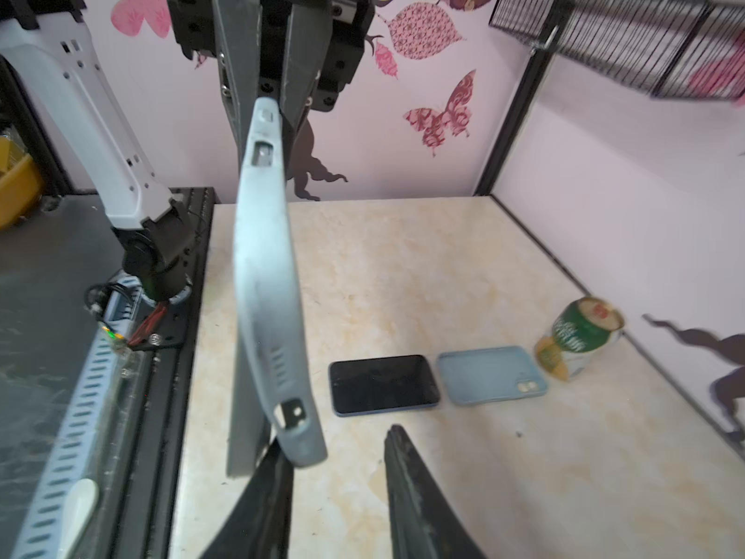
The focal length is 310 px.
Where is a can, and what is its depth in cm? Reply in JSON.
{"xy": [589, 324], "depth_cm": 40.1}
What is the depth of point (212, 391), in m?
0.403
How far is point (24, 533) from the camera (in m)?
0.289
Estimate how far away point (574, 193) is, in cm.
66.0
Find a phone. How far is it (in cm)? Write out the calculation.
Position in the image: (387, 383)
Endpoints: (330, 389), (435, 380)
Size in the image = √((435 − 330)² + (389 − 380)²) = 105 px
Actual size ≈ 14.5 cm
Distance from the camera = focal length × actual size ÷ size in the image = 310 × 14.5 ÷ 105 = 42.8 cm
